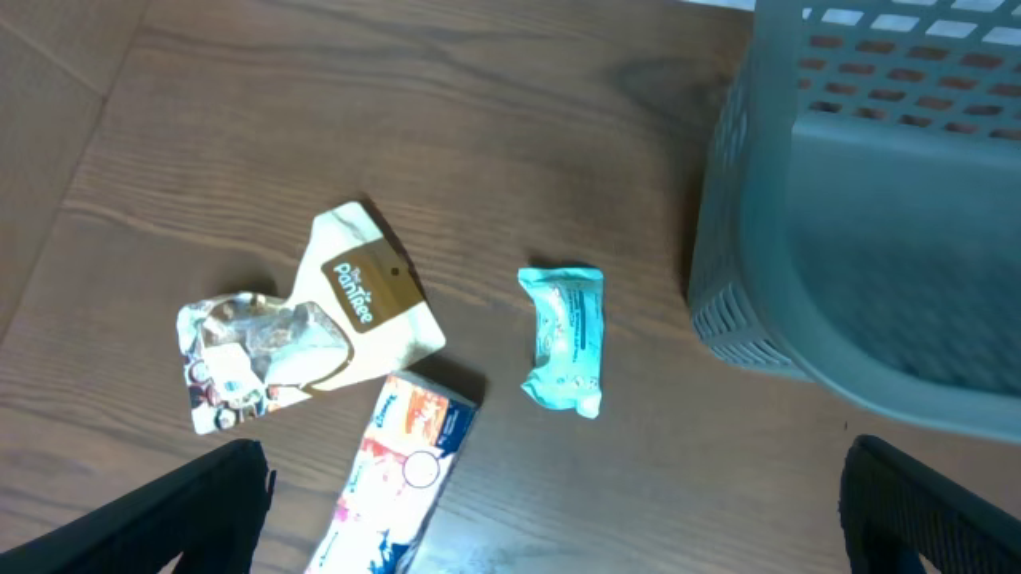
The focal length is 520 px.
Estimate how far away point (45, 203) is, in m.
0.510
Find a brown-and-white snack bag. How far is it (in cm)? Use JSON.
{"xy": [275, 349], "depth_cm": 44.4}
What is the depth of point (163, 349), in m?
0.483
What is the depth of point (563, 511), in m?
0.431
